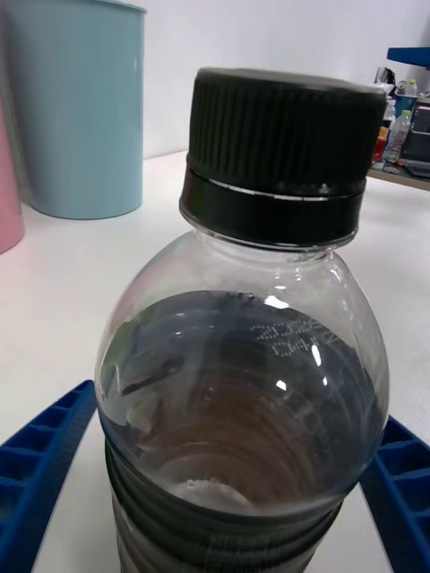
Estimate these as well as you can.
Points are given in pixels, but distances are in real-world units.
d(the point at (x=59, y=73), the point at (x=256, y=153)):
36.8 centimeters
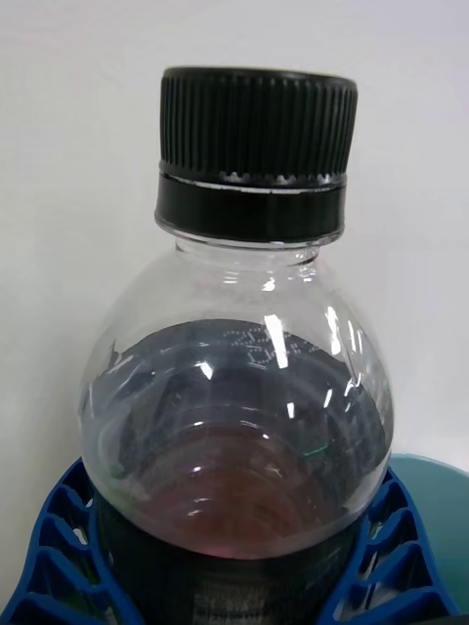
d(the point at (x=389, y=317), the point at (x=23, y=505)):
26.2 centimeters
